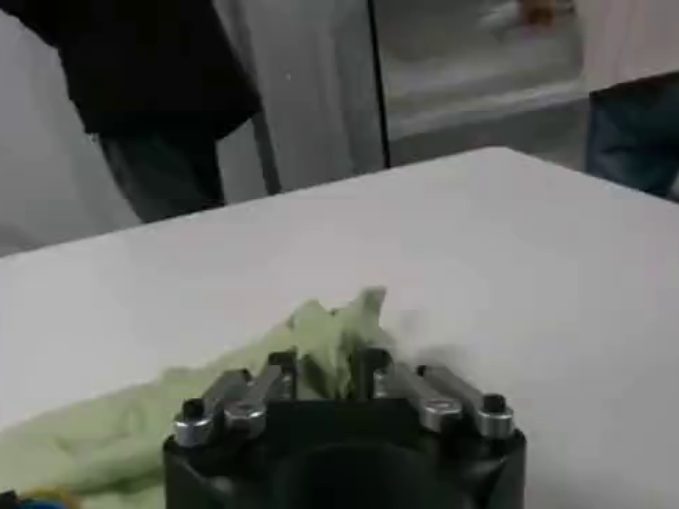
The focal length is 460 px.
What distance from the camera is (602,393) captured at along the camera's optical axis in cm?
24.8

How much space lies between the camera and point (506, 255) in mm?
395

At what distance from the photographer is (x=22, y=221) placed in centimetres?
174.0

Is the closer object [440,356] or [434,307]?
[440,356]

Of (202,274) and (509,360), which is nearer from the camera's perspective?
(509,360)

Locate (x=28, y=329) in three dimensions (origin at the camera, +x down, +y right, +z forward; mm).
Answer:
(69, -285, 402)

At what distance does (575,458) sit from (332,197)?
0.438m

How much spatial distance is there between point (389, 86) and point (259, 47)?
0.516 m

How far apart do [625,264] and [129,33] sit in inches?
32.10

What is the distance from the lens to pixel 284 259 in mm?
454

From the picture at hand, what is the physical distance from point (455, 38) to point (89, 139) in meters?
1.380

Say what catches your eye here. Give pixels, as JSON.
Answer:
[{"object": "T-shirt", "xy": [327, 339]}]

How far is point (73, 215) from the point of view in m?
1.771

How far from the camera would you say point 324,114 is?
6.025 feet

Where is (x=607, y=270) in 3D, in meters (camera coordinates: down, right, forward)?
(0.012, 0.202, 0.353)

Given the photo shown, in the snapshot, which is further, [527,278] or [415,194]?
[415,194]

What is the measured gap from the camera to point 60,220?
1.766 m

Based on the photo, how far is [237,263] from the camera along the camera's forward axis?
46.0 centimetres
